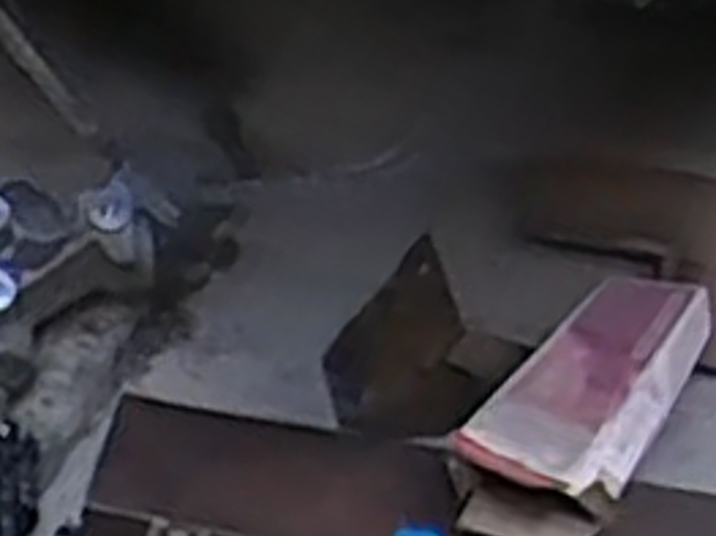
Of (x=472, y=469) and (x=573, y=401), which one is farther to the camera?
(x=573, y=401)

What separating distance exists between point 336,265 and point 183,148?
23.2 centimetres

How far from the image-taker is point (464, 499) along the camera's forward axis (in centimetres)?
100.0

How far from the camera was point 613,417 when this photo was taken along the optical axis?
1.10 metres

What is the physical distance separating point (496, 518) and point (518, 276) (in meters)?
0.35

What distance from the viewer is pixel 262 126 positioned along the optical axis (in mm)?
1522

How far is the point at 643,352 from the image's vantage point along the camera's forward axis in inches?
46.28

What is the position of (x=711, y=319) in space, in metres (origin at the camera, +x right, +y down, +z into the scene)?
(0.273, 0.040, 1.295)

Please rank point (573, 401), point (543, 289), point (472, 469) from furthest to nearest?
point (543, 289), point (573, 401), point (472, 469)

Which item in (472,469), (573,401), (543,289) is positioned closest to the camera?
(472,469)

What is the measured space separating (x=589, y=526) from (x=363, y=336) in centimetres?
23.0

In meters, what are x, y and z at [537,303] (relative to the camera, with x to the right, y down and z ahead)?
(0.138, 0.027, 1.295)

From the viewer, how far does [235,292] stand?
1234 millimetres

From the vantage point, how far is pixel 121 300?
1.19 m

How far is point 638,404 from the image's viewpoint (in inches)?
44.46

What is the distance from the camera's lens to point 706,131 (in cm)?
162.7

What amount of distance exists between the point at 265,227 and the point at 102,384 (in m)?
0.18

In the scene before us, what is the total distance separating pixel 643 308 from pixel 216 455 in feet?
1.20

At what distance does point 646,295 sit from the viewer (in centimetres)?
127.6

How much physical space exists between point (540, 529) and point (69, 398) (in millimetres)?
329

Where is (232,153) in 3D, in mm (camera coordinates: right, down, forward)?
(-108, -98, 1453)
